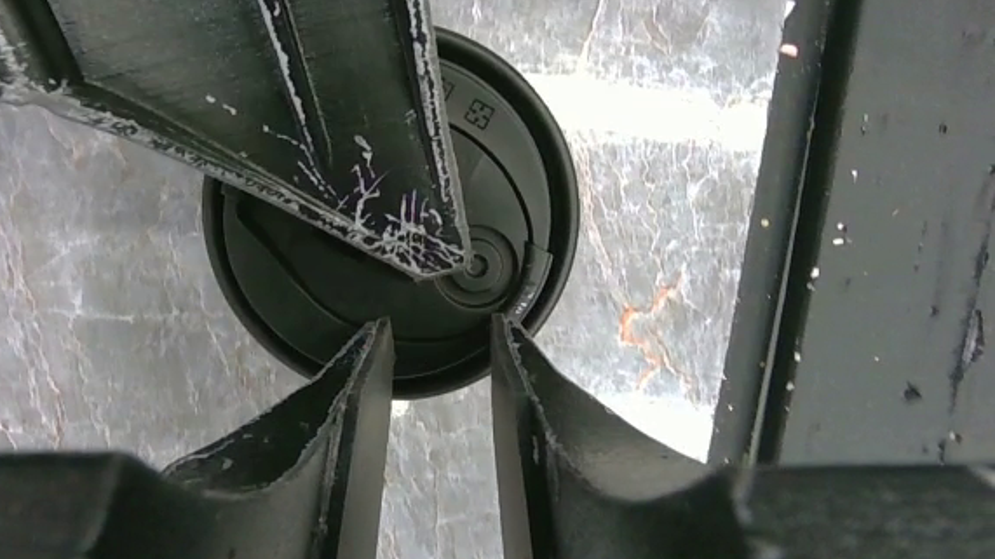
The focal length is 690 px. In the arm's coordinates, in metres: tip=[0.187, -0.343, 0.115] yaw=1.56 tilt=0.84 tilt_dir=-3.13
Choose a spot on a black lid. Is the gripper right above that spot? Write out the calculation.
Black lid: at (516, 162)
Where the gripper would land: (441, 328)
Gap right in the picture: about 0.018 m
Gap up in the picture: about 0.038 m
Picture right, in the arm's axes = (cos(yaw), sin(yaw)) = (cos(1.56), sin(1.56)) = (0.011, 1.000)
Picture up, in the arm's axes = (-sin(yaw), cos(yaw)) = (-1.000, 0.011)
Move = gap right * picture right + gap up * picture up = 0.018 * (0.011, 1.000) + 0.038 * (-1.000, 0.011) = (-0.038, 0.018) m
New position = tip + move = (0.187, -0.343) + (-0.038, 0.018) = (0.149, -0.325) m
Length of the move = sqrt((-0.038)^2 + 0.018^2) = 0.042 m
Lined up (within 0.02 m)? 0.042 >= 0.02, so no
